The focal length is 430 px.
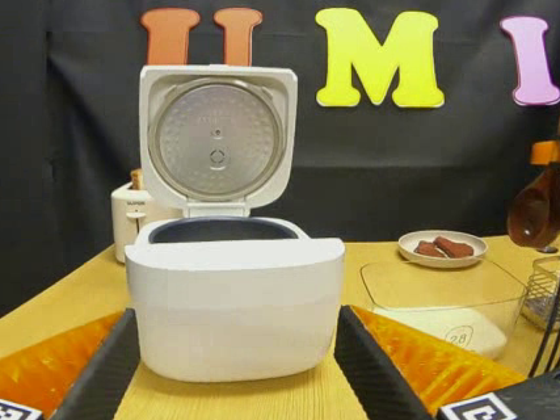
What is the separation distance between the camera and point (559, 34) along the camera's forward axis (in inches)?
34.21

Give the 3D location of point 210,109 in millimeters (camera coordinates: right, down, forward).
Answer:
(-98, -158, 565)

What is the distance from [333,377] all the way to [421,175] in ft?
2.352

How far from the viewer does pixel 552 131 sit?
0.940 meters

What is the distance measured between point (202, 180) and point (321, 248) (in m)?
0.270

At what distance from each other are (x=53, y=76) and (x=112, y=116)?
214 mm

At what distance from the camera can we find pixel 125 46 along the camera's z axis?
91.6 cm

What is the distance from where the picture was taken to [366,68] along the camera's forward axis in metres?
0.961

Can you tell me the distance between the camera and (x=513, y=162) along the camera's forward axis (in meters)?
0.985

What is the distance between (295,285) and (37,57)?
35.93 inches

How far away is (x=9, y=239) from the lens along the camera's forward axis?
0.864 m

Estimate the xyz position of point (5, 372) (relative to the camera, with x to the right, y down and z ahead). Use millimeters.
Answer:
(-76, 59, 95)

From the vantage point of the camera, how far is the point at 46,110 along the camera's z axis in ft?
2.995

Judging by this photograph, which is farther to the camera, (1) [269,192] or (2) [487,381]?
(1) [269,192]

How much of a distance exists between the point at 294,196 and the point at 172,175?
466 millimetres

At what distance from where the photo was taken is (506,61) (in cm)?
92.3

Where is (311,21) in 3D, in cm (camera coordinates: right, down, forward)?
(8.5, -51.8, 92.9)

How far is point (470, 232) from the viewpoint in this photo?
3.400 ft

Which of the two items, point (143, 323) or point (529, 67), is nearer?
point (143, 323)

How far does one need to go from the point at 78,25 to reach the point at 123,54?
0.530 feet

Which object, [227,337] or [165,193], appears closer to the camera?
[227,337]

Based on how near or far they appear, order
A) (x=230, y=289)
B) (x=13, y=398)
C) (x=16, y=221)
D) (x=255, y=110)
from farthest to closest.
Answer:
(x=16, y=221)
(x=255, y=110)
(x=230, y=289)
(x=13, y=398)

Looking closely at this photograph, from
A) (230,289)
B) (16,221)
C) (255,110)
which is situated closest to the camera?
(230,289)
